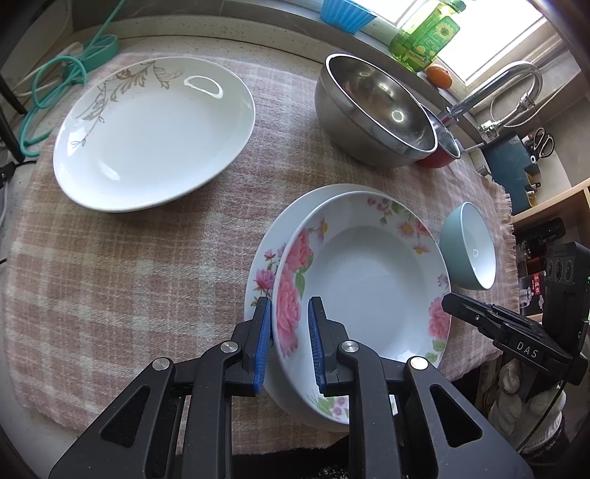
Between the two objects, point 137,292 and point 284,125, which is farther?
point 284,125

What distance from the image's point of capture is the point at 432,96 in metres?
0.387

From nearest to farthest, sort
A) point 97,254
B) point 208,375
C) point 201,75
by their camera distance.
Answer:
1. point 208,375
2. point 97,254
3. point 201,75

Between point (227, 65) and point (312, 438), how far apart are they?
40.9cm

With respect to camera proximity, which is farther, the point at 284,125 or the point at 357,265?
the point at 284,125

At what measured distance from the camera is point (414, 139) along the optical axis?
0.686 ft

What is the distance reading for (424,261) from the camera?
0.618ft

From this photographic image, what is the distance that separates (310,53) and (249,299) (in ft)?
1.482

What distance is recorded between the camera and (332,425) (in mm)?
115

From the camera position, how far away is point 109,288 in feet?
0.389

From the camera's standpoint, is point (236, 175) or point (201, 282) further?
point (236, 175)

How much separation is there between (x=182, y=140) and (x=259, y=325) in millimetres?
163

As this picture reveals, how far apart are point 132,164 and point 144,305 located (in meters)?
0.111

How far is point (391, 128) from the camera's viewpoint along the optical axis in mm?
219

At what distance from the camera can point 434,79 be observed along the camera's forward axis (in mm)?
361

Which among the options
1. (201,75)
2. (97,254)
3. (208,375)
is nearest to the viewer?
(208,375)

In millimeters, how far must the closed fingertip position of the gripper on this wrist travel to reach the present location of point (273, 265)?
26

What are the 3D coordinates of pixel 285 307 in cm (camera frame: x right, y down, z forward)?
(-0.3, 3.5, 12.4)

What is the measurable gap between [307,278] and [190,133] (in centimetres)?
15.8

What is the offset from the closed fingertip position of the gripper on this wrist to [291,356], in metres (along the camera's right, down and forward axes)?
(0.001, 0.027, -0.015)

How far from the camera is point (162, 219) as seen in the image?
0.145 meters

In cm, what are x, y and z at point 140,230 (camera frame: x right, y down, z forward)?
(-10.8, -1.0, 13.7)

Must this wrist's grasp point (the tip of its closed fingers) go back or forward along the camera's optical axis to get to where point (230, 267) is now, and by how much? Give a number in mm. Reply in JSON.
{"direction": "forward", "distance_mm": 24}

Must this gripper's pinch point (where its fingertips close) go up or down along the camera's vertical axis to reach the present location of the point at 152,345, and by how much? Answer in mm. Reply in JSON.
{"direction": "down", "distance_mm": 33}

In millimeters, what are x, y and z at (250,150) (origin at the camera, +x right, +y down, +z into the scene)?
(-35, -83, 185)

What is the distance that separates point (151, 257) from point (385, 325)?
0.635 ft

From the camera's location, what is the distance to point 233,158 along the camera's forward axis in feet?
0.472
